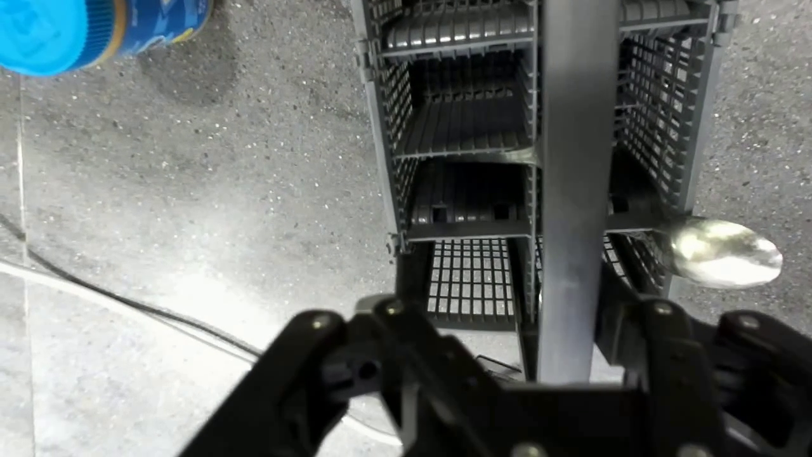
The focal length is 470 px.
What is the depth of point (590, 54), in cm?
10.9
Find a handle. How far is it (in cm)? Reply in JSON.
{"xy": [575, 190], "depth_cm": 12.4}
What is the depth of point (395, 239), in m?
0.256
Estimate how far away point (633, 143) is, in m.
0.287
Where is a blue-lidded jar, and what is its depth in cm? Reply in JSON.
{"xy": [44, 31], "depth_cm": 21.7}
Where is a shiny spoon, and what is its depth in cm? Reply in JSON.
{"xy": [727, 252], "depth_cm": 21.0}
